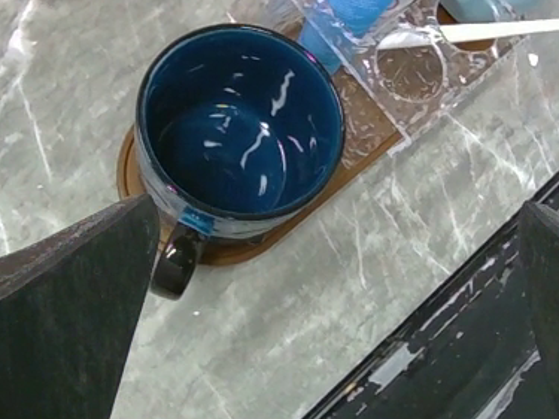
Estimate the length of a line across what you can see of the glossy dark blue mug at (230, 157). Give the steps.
Physical size ≈ 8.4 cm
Opposite edges: (141, 167), (341, 146)
Apparent size = √((341 − 141)² + (167 − 146)²) = 201 px
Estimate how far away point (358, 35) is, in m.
0.312
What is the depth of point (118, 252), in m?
0.126
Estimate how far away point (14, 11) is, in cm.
36.6
